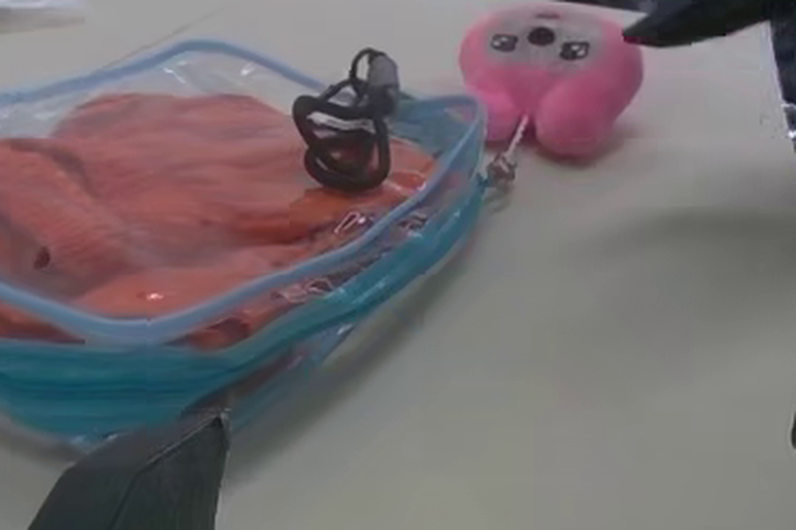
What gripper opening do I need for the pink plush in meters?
0.094m
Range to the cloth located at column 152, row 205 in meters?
0.273m
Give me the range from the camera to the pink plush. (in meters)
0.429m
